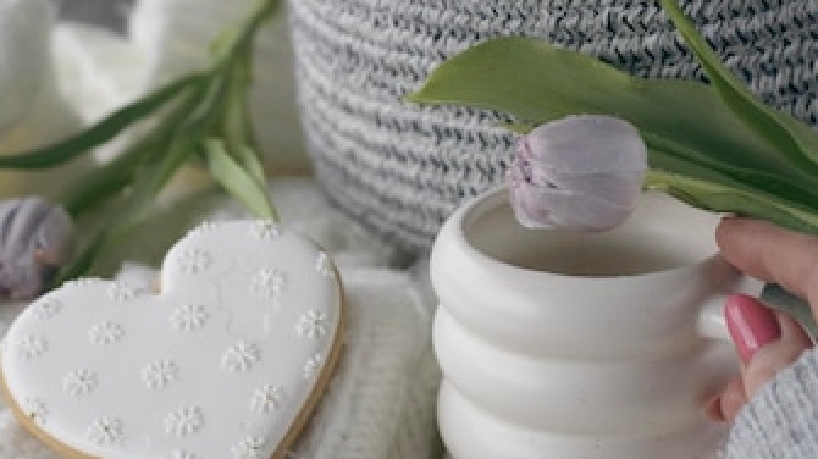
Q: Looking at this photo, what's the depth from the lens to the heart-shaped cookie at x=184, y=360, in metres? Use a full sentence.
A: In camera coordinates, the heart-shaped cookie at x=184, y=360 has a depth of 0.856m.
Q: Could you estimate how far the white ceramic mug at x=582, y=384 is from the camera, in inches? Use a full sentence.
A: Seen from the camera, the white ceramic mug at x=582, y=384 lies at a depth of 31.8in.
